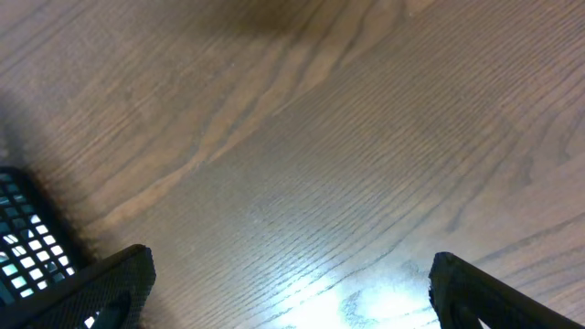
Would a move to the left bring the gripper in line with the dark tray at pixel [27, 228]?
Yes.
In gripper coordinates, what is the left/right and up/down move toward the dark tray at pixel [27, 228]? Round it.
24 centimeters left and 9 centimeters down.
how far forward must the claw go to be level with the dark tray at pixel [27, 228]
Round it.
15 centimeters.
